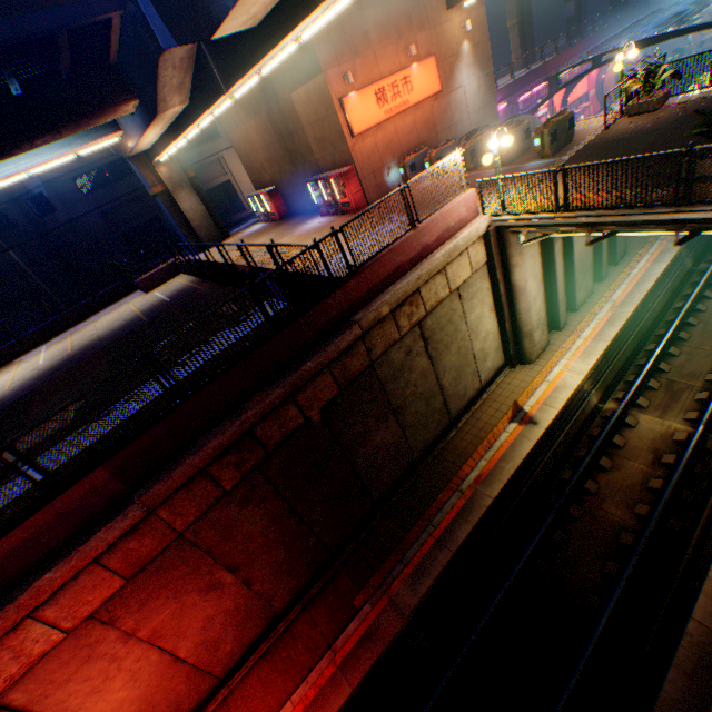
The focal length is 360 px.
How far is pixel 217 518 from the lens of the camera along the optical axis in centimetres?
817

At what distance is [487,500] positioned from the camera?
10.7 m

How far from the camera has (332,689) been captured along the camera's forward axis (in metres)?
8.60

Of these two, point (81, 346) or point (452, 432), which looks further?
point (81, 346)

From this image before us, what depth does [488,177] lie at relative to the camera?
48.1 ft

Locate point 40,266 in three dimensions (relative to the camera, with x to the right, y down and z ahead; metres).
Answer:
(-26.91, -7.64, 30.38)

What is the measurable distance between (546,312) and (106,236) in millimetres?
35642

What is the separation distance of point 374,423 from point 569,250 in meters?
10.7

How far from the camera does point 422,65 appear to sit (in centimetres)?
1811

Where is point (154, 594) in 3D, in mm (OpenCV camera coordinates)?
(-4360, 5153, 7688)

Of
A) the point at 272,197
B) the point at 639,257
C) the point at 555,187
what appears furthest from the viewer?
the point at 272,197

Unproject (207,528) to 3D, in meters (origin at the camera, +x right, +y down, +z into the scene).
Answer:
(-3.37, 3.93, 8.08)

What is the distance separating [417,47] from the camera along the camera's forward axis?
1792 cm

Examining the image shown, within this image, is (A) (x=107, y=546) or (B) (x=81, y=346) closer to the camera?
(A) (x=107, y=546)

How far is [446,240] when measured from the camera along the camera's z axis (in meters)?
10.9

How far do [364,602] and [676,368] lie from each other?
13.6 metres

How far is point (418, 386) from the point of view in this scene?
37.8ft

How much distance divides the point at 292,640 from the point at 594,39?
174 ft

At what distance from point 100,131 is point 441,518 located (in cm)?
2371

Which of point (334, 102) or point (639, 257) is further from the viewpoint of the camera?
point (639, 257)

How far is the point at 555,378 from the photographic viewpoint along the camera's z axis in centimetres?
1331

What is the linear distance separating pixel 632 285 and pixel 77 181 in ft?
132

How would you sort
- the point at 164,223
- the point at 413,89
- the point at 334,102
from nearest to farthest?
the point at 334,102, the point at 413,89, the point at 164,223
